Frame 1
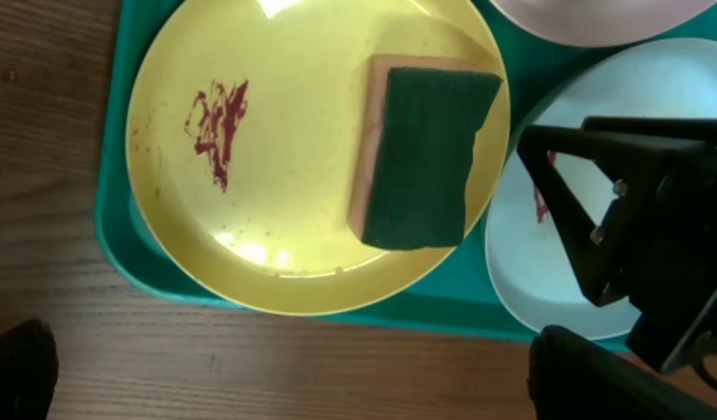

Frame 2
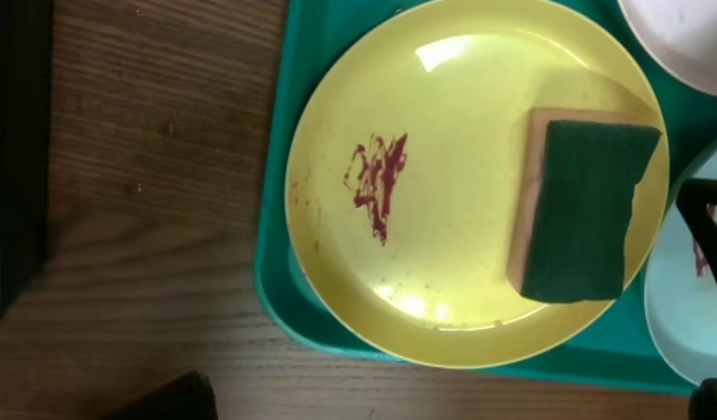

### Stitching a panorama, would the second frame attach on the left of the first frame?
yes

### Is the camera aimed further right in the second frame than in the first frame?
no

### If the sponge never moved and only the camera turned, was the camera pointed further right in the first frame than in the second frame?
yes

